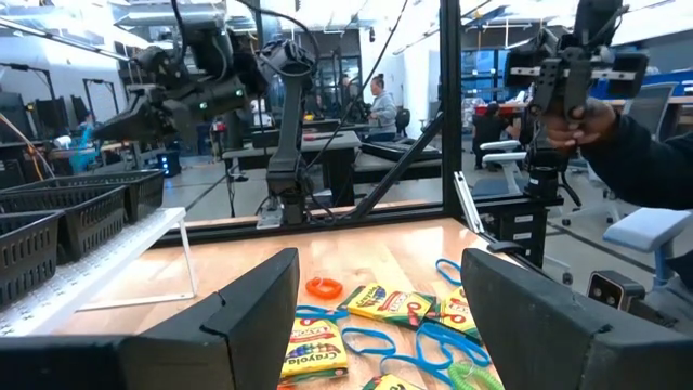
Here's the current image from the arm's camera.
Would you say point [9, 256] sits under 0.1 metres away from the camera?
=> No.
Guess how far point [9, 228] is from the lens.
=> Approximately 0.284 metres.
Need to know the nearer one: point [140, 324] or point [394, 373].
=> Point [394, 373].
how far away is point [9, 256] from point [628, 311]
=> Approximately 0.556 metres.
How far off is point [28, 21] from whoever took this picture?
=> Approximately 4.135 metres.
